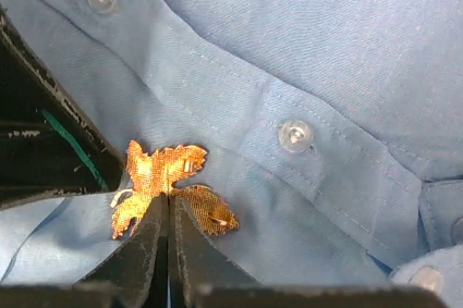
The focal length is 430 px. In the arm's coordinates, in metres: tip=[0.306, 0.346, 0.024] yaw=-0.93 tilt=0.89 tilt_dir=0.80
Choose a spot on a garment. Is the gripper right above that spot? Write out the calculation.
Garment: pixel (234, 20)
Where the gripper would land: (169, 208)
Offset right in the picture: about 0.023 m
Offset up in the picture: about 0.064 m
Picture right, in the arm's axes = (cos(yaw), sin(yaw)) = (cos(-0.93), sin(-0.93)) = (0.598, -0.802)
Picture up, in the arm's axes = (-sin(yaw), cos(yaw)) = (0.802, 0.598)
Move = offset right * picture right + offset up * picture up = 0.023 * (0.598, -0.802) + 0.064 * (0.802, 0.598) = (0.065, 0.020) m
Goal = tip + move = (0.306, 0.346) + (0.065, 0.020) = (0.371, 0.366) m
Distance to move = sqrt(0.065^2 + 0.020^2) = 0.068 m
Lined up (within 0.02 m)? 0.068 >= 0.02, so no
